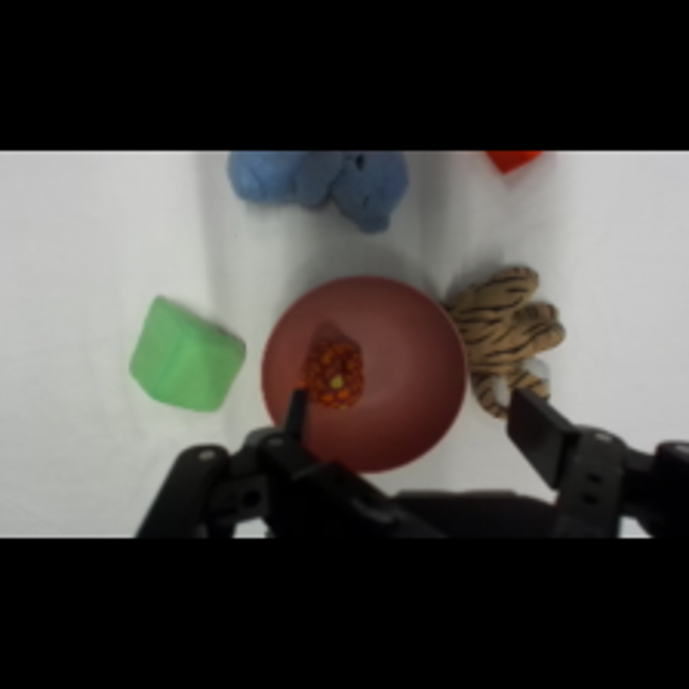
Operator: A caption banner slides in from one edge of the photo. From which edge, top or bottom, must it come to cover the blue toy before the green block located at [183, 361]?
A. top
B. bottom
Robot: A. top
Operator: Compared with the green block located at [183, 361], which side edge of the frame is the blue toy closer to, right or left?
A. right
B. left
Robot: A. right
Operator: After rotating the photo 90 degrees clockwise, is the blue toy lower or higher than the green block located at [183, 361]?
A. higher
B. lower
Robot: B. lower
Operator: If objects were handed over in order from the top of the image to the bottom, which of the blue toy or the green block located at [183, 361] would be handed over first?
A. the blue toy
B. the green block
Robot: A. the blue toy
